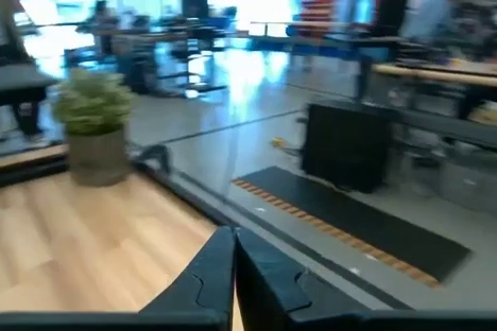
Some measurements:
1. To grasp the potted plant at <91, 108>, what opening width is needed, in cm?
Approximately 11.7 centimetres.
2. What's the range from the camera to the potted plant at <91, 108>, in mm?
Maybe 659 millimetres.
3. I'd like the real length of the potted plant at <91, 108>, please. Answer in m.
I make the potted plant at <91, 108> about 0.232 metres.
